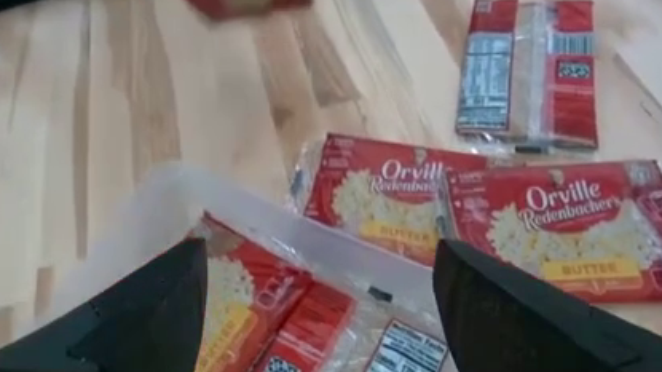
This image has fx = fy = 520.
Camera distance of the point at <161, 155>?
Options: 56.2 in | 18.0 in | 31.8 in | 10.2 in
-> 18.0 in
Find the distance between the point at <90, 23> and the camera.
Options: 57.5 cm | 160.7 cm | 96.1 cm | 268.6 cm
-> 57.5 cm
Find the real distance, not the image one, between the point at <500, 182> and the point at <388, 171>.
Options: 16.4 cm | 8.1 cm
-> 8.1 cm
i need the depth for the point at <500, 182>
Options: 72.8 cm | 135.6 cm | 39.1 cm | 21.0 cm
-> 39.1 cm
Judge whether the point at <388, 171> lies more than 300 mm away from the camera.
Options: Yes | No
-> Yes
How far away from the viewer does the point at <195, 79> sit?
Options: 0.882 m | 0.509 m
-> 0.509 m
